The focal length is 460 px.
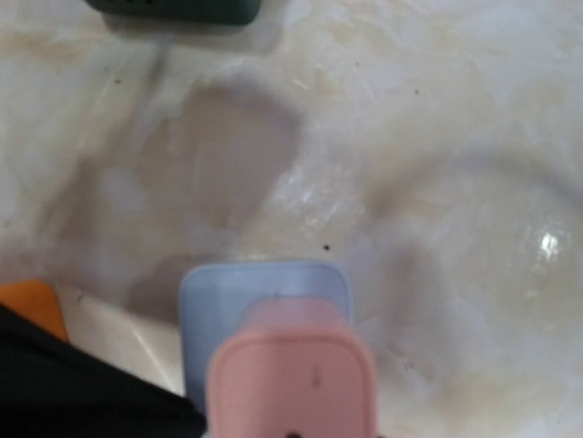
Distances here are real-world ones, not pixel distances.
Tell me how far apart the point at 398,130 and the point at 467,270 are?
0.159 ft

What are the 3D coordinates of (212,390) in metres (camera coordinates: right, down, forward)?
(-0.012, 0.028, 0.073)

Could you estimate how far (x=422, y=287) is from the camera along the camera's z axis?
139 mm

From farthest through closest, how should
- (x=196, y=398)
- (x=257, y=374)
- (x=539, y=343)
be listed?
(x=539, y=343) → (x=196, y=398) → (x=257, y=374)

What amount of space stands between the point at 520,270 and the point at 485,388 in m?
0.04

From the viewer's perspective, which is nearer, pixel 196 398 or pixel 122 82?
pixel 196 398

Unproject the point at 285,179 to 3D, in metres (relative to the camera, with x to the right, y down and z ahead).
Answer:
(0.000, -0.012, 0.142)

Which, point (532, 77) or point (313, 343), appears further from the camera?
point (532, 77)

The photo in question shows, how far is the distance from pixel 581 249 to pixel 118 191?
0.15 m

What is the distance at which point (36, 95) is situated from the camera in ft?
0.48

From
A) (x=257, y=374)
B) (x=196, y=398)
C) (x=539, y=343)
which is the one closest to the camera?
(x=257, y=374)

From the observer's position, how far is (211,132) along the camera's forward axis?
0.472 feet

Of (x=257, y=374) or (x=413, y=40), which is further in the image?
(x=413, y=40)

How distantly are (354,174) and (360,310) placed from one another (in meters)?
0.04

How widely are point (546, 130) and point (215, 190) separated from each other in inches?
4.27

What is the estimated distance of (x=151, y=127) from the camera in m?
0.14

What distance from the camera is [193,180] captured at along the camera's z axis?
144 mm

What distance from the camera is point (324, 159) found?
14.2 centimetres

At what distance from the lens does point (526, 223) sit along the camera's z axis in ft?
0.45

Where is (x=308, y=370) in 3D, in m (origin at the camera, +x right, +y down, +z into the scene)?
(0.003, 0.024, 0.072)

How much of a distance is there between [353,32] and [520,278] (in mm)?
95

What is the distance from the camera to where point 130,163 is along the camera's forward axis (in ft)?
0.48

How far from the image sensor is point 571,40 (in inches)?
5.45
